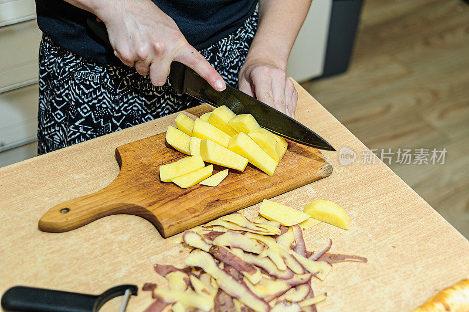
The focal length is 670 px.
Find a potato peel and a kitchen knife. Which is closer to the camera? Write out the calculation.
Potato peel: at (238, 242), depth ≈ 66.4 cm
Kitchen knife: at (232, 99), depth ≈ 77.5 cm
Depths: 66.4 < 77.5
Closer: potato peel
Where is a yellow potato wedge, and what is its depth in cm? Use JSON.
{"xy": [281, 213], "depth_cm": 70.2}
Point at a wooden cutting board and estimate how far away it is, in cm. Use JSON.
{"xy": [182, 200], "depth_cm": 70.9}
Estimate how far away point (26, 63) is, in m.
1.101
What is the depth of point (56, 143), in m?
0.851
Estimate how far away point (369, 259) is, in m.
0.670
